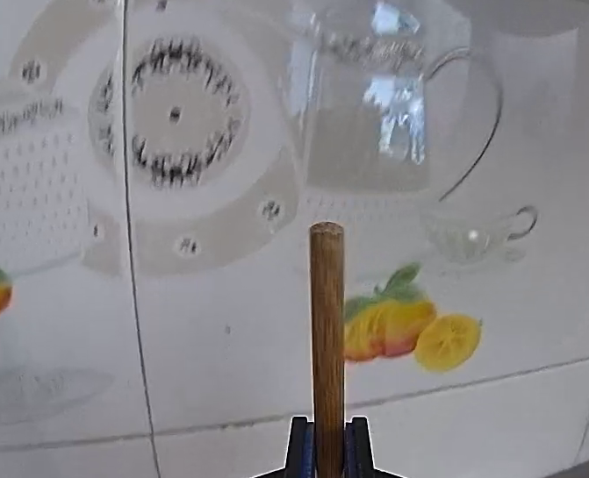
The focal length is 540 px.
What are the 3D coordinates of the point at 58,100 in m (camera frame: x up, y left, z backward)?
(0.063, 0.104, -0.218)

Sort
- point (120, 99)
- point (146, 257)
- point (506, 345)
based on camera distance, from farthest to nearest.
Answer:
point (506, 345)
point (146, 257)
point (120, 99)

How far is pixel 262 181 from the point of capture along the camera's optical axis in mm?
254

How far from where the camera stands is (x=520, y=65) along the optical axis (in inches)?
10.91

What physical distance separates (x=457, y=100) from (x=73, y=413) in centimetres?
25.9

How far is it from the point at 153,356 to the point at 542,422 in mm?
284

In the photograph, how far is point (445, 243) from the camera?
0.954 ft

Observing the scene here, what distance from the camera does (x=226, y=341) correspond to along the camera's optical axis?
0.269 metres

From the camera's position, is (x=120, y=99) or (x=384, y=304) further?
(x=384, y=304)

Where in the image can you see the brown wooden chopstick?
(328, 362)

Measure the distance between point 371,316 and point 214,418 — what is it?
4.02 inches

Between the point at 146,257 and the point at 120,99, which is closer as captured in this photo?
the point at 120,99

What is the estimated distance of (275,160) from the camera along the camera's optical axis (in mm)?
253

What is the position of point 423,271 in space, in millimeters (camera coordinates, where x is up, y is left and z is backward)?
(-17, -71, -291)

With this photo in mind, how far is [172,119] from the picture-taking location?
23.5 centimetres

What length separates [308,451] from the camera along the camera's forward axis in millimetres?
105

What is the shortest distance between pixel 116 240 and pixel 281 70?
0.108 m

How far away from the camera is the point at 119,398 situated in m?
0.259
